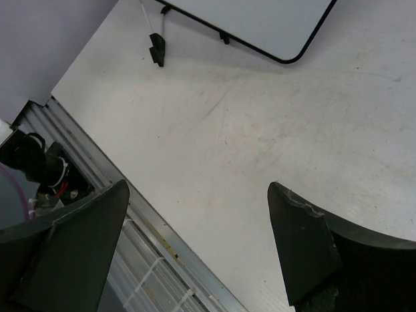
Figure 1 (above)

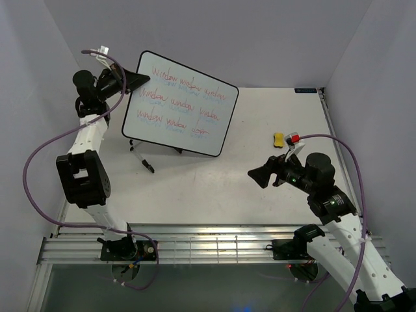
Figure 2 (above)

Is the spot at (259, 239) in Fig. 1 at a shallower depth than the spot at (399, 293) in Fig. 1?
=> No.
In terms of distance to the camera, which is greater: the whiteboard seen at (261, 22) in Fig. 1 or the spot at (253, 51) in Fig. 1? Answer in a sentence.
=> The spot at (253, 51) in Fig. 1 is further away.
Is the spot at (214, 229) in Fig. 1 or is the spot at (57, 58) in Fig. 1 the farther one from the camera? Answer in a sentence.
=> The spot at (57, 58) in Fig. 1 is more distant.
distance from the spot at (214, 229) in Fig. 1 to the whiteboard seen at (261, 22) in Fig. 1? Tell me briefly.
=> Roughly 11.5 inches.
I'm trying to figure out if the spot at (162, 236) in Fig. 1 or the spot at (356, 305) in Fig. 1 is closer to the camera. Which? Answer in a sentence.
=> That would be the spot at (356, 305) in Fig. 1.
